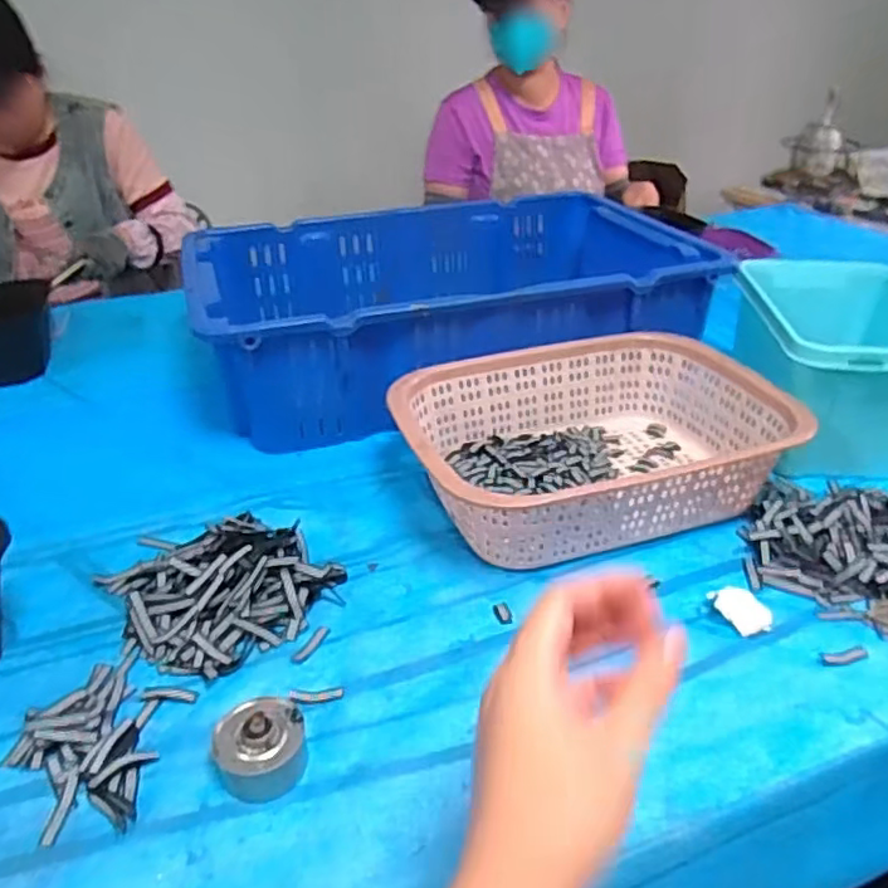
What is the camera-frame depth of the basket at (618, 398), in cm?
73.3
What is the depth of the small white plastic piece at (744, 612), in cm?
59.0
